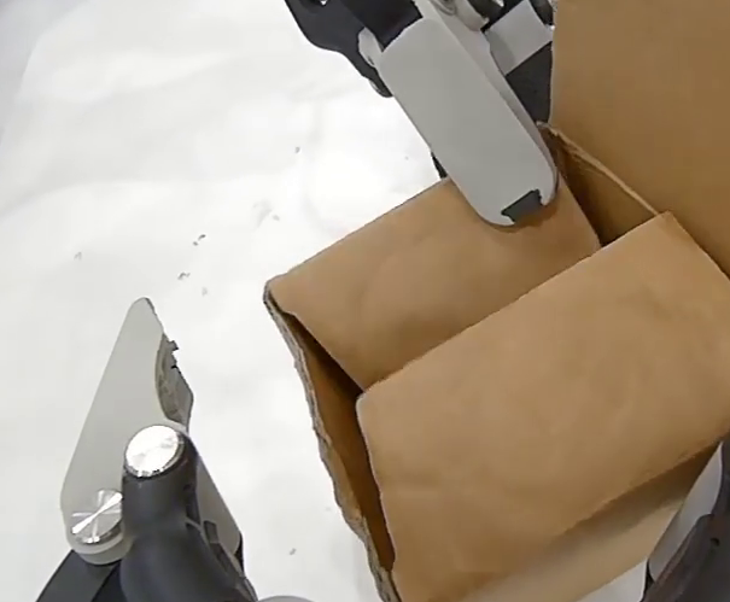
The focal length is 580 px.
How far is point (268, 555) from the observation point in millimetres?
196

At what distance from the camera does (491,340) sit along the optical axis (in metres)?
0.111

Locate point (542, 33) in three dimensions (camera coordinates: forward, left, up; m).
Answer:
(0.162, -0.049, 0.078)

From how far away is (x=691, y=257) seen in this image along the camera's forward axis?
10.4cm

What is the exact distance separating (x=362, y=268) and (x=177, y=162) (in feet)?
0.771

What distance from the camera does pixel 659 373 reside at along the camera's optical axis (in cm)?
9.7

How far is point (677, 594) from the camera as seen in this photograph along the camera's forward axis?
0.212 feet

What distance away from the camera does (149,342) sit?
113 millimetres

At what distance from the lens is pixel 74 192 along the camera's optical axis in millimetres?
361

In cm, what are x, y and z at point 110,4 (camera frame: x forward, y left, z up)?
(50.7, 21.0, 24.2)

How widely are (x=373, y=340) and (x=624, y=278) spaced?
0.184ft

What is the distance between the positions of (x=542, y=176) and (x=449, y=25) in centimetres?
3.6

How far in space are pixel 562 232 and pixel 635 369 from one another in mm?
42

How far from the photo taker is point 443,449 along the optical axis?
10.6cm

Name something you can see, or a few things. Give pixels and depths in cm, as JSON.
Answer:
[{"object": "carton", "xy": [547, 419], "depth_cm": 10.1}]

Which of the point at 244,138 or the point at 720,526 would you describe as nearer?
the point at 720,526

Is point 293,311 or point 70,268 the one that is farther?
point 70,268

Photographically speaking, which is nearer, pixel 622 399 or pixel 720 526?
pixel 720 526
